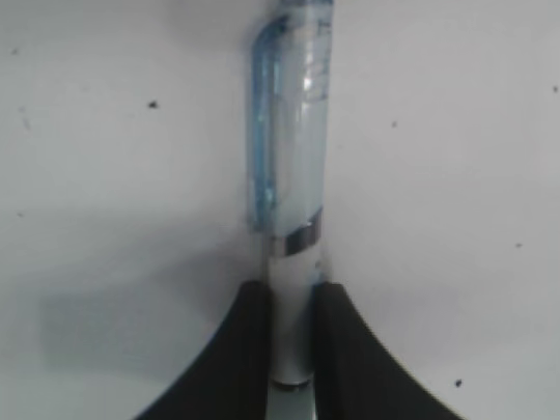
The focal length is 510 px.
> What distance separates pixel (71, 410) from the camera? Roughly is fine.
Approx. 13 centimeters.
> Report the point-to-point distance between pixel (260, 401) and pixel (417, 131). Roughly is fine.
Approx. 6 centimeters.
> Give me the range from the camera to pixel (284, 385). Roughly is fine.
Approx. 12 centimeters.
> Please tell me the depth of pixel (155, 327) as seen from the camera. Roughly is fine.
Approx. 12 centimeters.
> Straight-line distance, pixel (284, 385) to pixel (71, 410)? Roughly is fine.
Approx. 5 centimeters.
> Identify the one closer to the camera: pixel (122, 309) or pixel (260, 401).
Pixel (260, 401).
